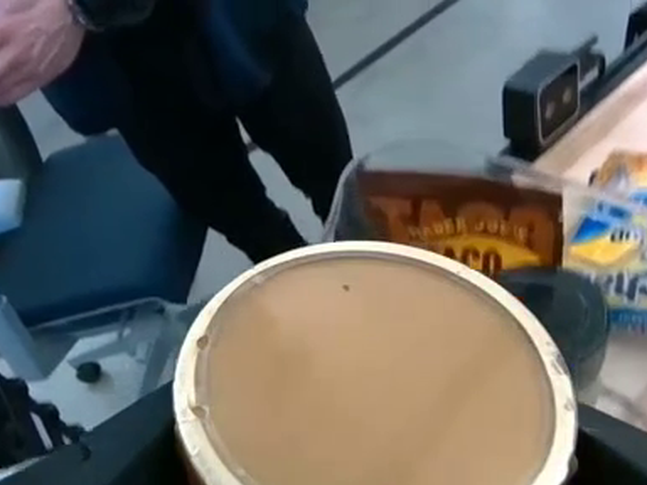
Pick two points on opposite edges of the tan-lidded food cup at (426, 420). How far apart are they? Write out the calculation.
Physical span ≈ 5.6 cm
Edges: (175, 429), (577, 415)
Apparent span = √((577 - 175)² + (429 - 415)²) = 402 px
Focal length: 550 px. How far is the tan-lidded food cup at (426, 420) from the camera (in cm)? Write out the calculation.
Depth = focal length · physical span / apparent span = 550 · 5.6 / 402 = 7.7 cm
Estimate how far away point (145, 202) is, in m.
1.038
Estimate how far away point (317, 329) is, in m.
0.089
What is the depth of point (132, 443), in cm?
7.4
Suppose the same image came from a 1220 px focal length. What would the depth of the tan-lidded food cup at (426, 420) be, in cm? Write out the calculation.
Depth = focal length · physical span / apparent span = 1220 · 5.6 / 402 = 17.0 cm
